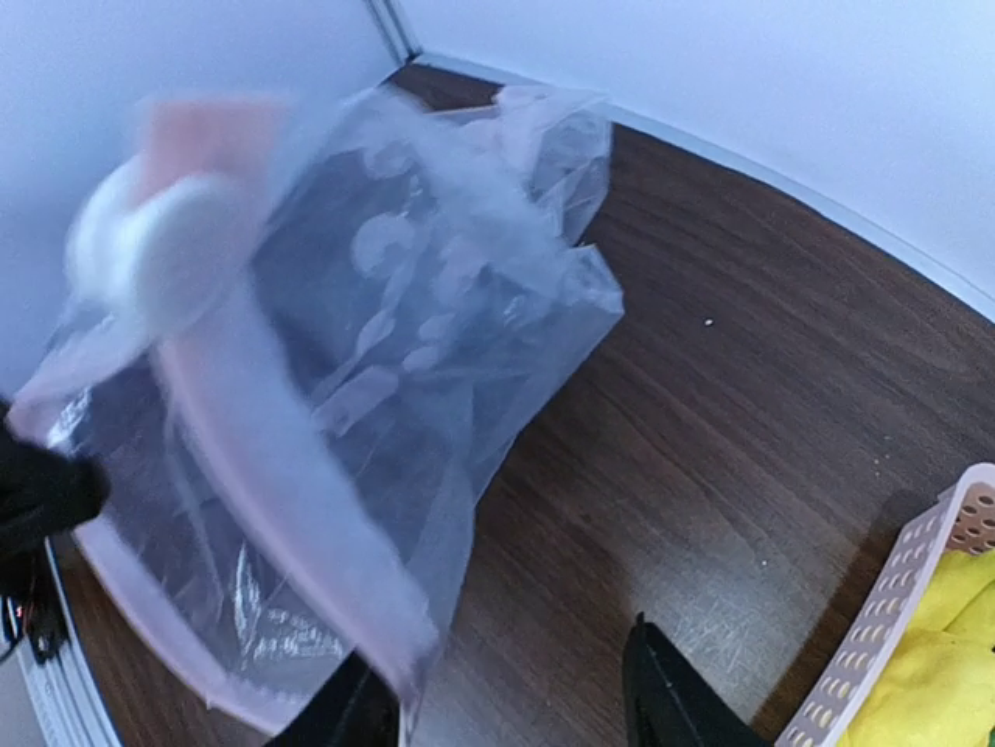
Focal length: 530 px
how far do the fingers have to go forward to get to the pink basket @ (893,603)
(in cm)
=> 6.2 centimetres
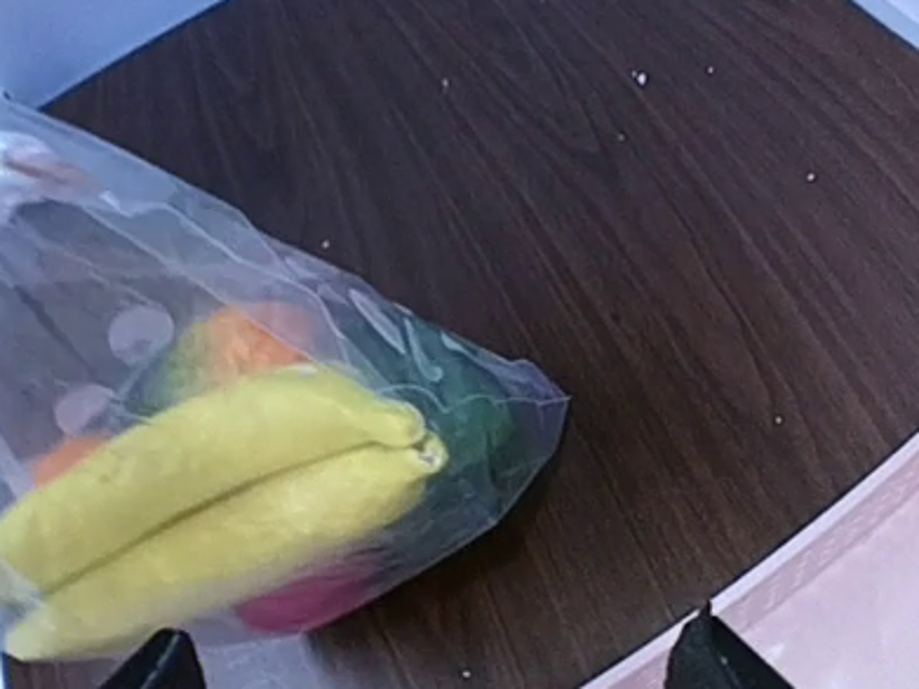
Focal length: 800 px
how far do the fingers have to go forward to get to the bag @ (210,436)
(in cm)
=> 11.3 centimetres
